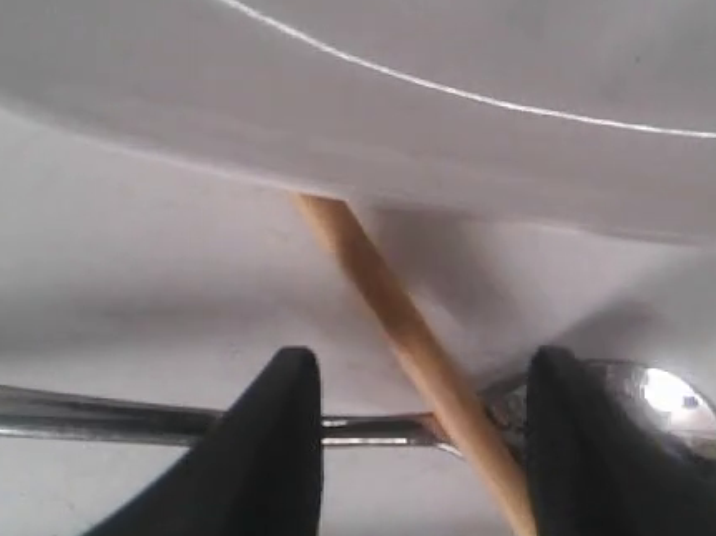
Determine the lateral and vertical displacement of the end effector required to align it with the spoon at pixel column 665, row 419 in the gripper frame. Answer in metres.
To line the gripper up with the spoon at pixel column 665, row 419 in its own frame, it should move 0.046 m right and 0.023 m down.

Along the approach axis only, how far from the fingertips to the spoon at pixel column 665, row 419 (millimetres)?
Depth-wise, along the approach, the spoon at pixel column 665, row 419 lies in front of the fingers by 29 mm.

